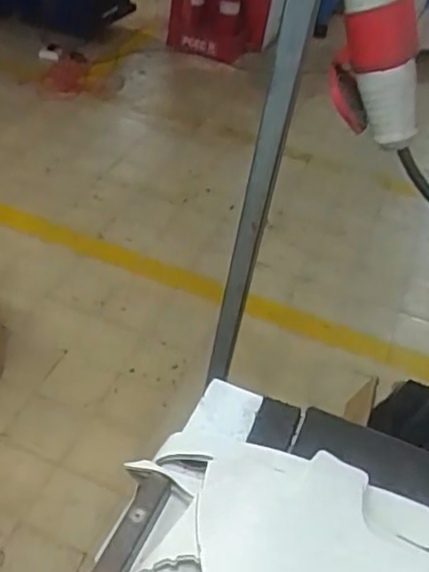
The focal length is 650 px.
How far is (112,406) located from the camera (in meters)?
1.874

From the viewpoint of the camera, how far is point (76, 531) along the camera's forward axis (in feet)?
5.249

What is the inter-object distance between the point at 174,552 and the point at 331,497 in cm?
16.2

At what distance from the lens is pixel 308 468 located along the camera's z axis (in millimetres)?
659

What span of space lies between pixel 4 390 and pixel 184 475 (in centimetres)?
140.8

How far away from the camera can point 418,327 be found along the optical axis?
2.438m

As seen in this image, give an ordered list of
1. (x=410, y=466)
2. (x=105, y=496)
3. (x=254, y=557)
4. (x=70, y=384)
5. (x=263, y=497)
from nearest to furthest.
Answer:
1. (x=254, y=557)
2. (x=263, y=497)
3. (x=410, y=466)
4. (x=105, y=496)
5. (x=70, y=384)

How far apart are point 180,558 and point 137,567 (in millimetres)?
41

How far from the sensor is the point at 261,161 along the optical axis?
77.7cm

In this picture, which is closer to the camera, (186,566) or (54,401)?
(186,566)

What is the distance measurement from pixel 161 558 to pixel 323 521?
15.6 centimetres

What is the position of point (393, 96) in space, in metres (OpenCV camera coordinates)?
(0.180, -0.190, 0.683)

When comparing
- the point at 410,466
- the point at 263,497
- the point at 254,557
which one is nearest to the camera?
the point at 254,557

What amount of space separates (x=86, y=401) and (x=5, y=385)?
288 mm

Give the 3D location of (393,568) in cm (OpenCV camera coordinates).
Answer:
(16.1, 25.4, 57.6)

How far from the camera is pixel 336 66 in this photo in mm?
731

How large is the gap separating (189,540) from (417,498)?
0.784 feet

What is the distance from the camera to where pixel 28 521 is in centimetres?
161.3

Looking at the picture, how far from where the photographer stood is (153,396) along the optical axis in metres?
1.900

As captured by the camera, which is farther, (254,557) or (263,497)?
(263,497)

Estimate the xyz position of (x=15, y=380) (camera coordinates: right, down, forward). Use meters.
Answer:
(-0.623, 0.297, 1.971)

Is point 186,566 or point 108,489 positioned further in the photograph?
point 108,489

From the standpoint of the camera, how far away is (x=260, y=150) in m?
0.775
